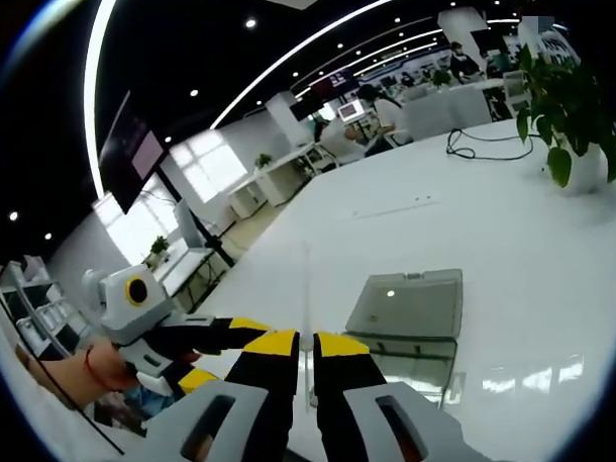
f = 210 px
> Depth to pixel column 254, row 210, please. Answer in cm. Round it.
492cm from the camera.
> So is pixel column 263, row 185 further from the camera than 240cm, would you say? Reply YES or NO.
YES
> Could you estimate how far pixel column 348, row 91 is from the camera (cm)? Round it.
Roughly 223cm from the viewpoint.
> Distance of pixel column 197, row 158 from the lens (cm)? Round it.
Close to 467cm.
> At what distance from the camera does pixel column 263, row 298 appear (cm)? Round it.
The camera is 53cm from pixel column 263, row 298.
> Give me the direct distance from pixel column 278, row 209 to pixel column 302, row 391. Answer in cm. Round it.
Somewhere around 388cm.
